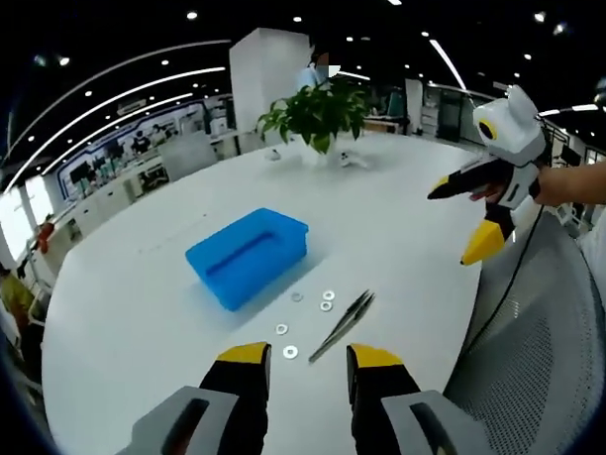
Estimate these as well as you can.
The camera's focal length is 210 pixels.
What's the distance to the spot at pixel column 344, row 221 from the camera position, in cm?
Answer:
42.0 cm
Which one's further back, the spot at pixel column 158, row 328 or the counter at pixel column 398, row 233?
Answer:
the counter at pixel column 398, row 233
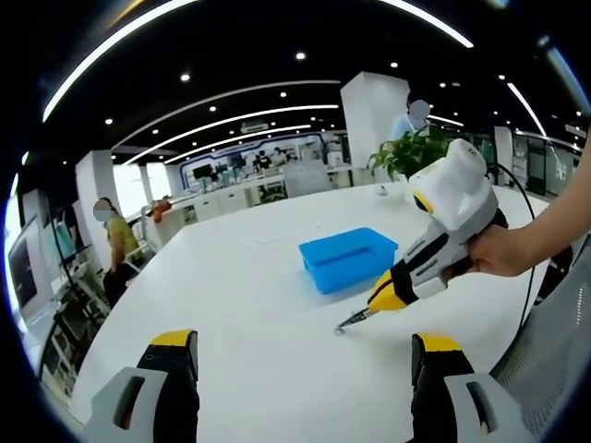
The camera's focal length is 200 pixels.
What's the distance to the container at pixel column 348, row 258 from the camera position, in cm?
Answer:
42.0 cm
Which one's further back, the spot at pixel column 461, row 313 or the spot at pixel column 406, row 227?
Answer:
the spot at pixel column 406, row 227
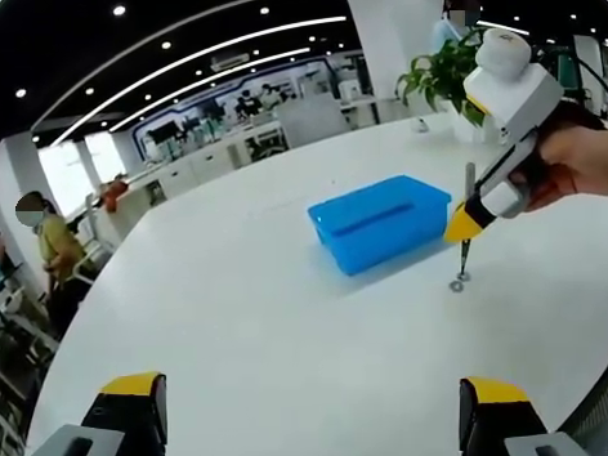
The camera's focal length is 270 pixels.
What's the distance to the worktop at pixel column 273, row 339 from the camera position, in cm?
Answer:
26.7 cm
Which one's further back, the blue container at pixel column 383, row 222 or the tweezers at pixel column 464, row 258?
Answer:
the blue container
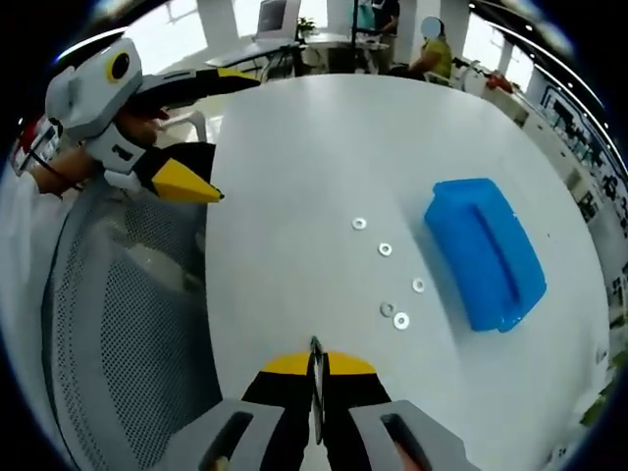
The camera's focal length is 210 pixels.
What's the distance to the spot at pixel column 187, row 173 from the camera position, in cm?
Answer:
10.2 cm
Which one's further back, the spot at pixel column 423, row 218 or the spot at pixel column 436, row 107?
Answer:
the spot at pixel column 436, row 107
